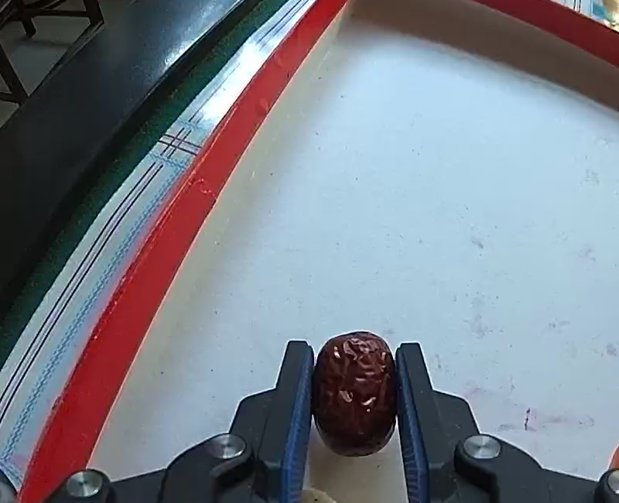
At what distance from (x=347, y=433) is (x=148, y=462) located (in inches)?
2.38

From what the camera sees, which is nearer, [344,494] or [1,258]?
[344,494]

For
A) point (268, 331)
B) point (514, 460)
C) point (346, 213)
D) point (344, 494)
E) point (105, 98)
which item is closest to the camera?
point (514, 460)

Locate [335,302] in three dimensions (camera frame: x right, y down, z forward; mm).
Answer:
(8, 16, 147)

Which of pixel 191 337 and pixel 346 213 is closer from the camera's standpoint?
pixel 191 337

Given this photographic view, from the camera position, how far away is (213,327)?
0.14 m

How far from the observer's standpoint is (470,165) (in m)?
0.17

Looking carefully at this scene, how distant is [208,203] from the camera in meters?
0.15

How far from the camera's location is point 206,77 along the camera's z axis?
0.20 m

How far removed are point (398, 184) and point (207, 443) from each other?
11.8 centimetres

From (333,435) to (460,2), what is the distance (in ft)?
0.68

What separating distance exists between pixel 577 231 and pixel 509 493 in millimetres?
130

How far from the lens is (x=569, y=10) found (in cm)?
18.7

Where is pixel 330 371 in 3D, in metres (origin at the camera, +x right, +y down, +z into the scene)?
(0.004, 0.028, 0.109)

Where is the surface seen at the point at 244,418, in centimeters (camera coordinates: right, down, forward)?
(-1.3, 3.3, 8.9)

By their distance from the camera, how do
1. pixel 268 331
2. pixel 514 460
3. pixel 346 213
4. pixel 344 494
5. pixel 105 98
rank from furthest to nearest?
1. pixel 105 98
2. pixel 346 213
3. pixel 268 331
4. pixel 344 494
5. pixel 514 460

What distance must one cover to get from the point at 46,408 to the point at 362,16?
0.21 meters

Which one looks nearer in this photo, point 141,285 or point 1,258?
point 141,285

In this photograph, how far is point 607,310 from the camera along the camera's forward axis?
0.481ft

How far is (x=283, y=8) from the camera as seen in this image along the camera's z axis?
222mm

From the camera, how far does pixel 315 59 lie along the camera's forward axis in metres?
0.19

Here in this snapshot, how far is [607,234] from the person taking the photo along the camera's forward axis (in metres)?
0.16

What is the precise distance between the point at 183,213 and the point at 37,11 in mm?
1671
